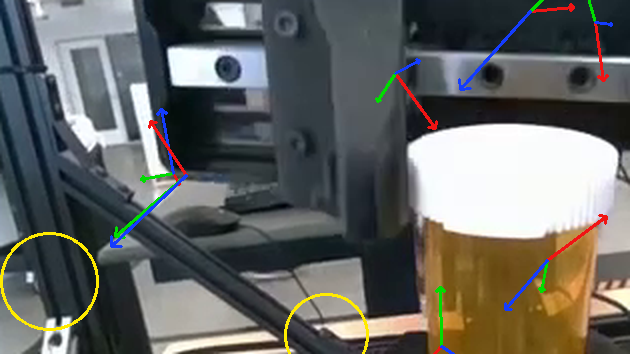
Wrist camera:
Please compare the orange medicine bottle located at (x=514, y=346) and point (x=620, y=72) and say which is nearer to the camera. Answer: The orange medicine bottle located at (x=514, y=346)
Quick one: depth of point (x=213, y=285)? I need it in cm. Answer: 55.2cm
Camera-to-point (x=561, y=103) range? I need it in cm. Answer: 14.2cm
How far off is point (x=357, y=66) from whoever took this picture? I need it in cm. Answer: 11.4cm
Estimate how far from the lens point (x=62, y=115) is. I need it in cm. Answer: 55.0cm
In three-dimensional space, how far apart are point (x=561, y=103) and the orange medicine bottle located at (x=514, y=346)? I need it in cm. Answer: 7.9cm
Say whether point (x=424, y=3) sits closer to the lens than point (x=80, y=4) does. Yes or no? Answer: Yes
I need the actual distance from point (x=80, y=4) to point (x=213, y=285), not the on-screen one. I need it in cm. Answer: 463.7cm
